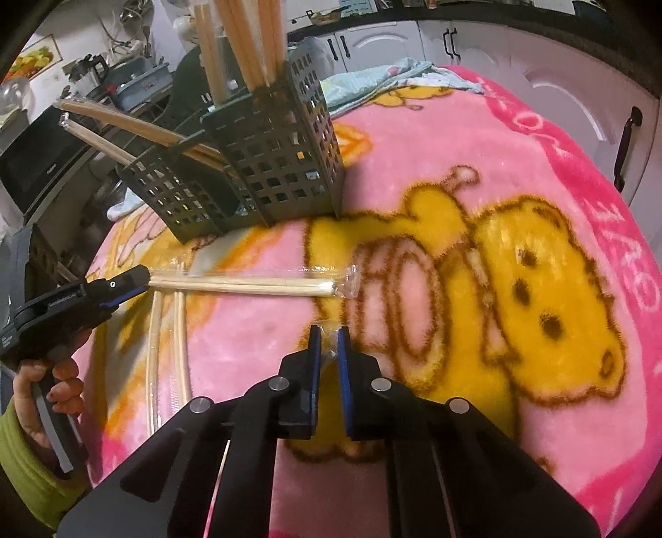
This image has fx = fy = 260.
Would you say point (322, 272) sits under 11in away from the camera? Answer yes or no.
yes
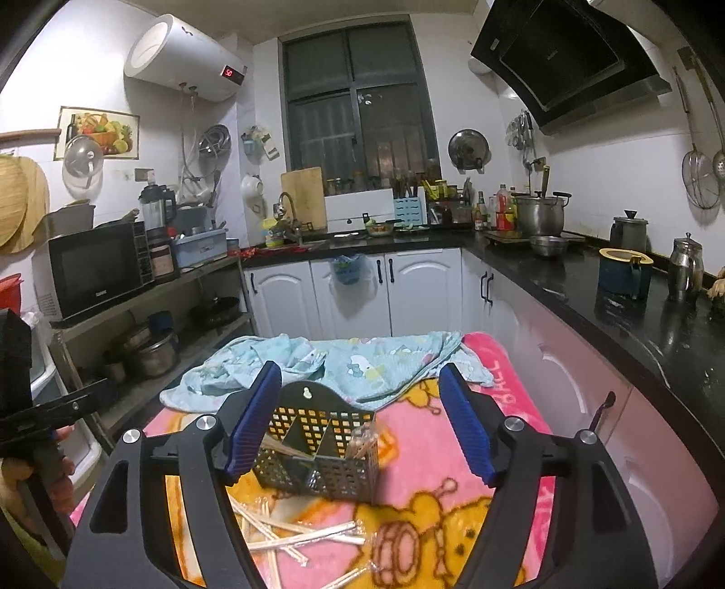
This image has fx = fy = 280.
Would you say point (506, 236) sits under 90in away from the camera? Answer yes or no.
yes
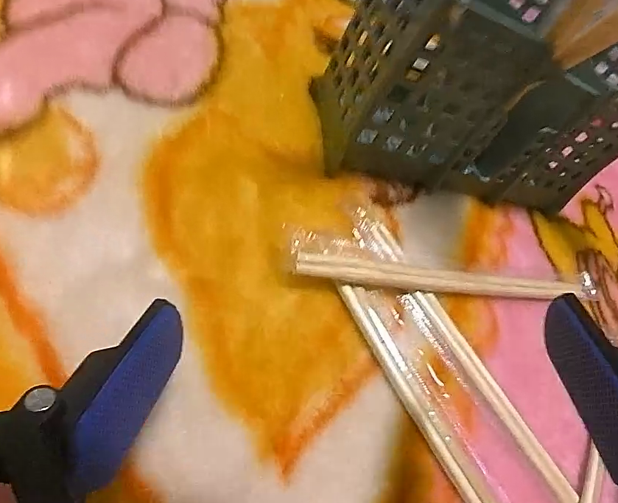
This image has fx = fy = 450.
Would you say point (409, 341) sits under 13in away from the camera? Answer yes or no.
yes
